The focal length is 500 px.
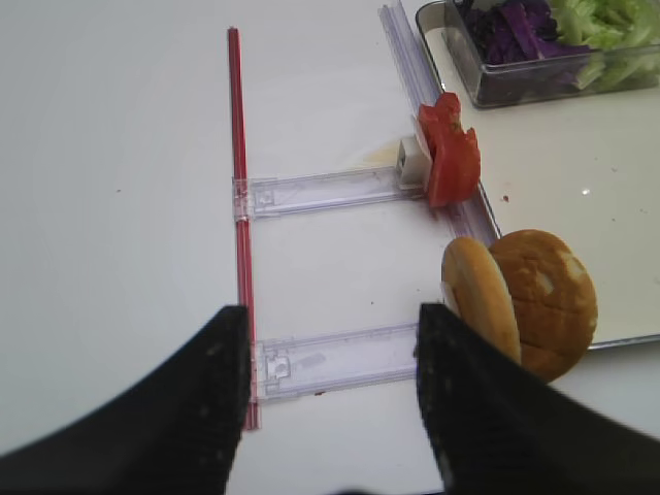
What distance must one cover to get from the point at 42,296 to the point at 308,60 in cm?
31.4

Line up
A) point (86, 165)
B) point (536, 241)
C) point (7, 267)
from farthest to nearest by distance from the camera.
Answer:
1. point (86, 165)
2. point (7, 267)
3. point (536, 241)

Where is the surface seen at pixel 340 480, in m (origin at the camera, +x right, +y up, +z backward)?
(0.005, -0.150, -0.298)

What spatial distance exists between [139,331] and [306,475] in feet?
0.49

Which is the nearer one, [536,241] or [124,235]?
[536,241]

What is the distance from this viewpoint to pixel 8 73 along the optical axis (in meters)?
0.50

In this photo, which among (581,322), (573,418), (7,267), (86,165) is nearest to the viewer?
(573,418)

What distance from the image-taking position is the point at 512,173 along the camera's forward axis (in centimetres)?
41.7

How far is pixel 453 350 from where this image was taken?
0.303ft

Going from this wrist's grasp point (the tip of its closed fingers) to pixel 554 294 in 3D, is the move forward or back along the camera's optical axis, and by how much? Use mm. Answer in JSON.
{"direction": "forward", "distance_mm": 158}

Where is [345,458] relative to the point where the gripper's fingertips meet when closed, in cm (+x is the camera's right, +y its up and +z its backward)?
(0.8, -11.3, -18.3)

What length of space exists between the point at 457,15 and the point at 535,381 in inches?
18.00

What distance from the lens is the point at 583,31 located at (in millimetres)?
453

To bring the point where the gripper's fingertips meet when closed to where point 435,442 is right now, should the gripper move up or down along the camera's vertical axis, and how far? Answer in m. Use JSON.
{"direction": "down", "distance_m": 0.018}

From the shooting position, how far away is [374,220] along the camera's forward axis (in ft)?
1.30

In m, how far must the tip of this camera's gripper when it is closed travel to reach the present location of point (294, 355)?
0.23

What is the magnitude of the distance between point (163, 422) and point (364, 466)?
0.864ft

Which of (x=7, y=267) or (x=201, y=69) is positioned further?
(x=201, y=69)

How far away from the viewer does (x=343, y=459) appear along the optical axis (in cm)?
30.4

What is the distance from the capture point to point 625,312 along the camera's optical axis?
1.139 feet

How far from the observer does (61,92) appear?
48.5 centimetres

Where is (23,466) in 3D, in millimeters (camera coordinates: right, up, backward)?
(-34, -27, -57)

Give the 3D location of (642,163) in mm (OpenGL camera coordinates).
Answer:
(255, 49, -418)

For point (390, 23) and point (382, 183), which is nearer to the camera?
point (382, 183)

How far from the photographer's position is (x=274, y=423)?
31.6 centimetres

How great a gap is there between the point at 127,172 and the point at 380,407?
28.0 centimetres

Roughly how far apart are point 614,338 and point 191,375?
33.4cm
